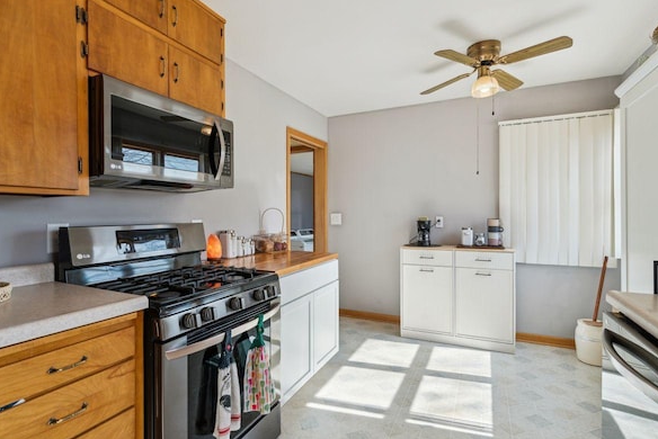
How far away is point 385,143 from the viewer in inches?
162

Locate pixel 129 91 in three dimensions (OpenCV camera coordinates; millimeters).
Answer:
(-881, -564, 1514)

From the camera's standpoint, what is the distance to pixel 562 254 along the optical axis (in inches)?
132

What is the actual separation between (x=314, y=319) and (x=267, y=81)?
6.91 ft

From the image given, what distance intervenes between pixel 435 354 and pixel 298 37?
2830 mm

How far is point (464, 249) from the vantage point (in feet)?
11.1

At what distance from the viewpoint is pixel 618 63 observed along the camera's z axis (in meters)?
2.89

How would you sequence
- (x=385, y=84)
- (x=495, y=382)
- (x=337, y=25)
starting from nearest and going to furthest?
(x=337, y=25), (x=495, y=382), (x=385, y=84)

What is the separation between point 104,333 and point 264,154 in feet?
7.16

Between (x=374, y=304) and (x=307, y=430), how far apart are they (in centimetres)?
226

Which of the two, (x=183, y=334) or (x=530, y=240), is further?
(x=530, y=240)

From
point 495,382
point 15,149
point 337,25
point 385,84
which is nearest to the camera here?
point 15,149

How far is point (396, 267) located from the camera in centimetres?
413

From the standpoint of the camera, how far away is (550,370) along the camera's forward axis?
287cm

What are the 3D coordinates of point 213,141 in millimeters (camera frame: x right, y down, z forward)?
(-660, -448, 1979)

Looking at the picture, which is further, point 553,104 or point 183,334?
point 553,104

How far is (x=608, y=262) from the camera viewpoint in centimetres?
318

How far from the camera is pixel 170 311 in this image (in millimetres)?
1324

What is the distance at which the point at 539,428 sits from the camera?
2.11m

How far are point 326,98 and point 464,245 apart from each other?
2.06 meters

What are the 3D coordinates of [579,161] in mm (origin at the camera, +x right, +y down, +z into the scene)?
(2276, -530, 3248)

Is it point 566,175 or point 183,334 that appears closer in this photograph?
point 183,334

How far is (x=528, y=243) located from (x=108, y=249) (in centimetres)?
348
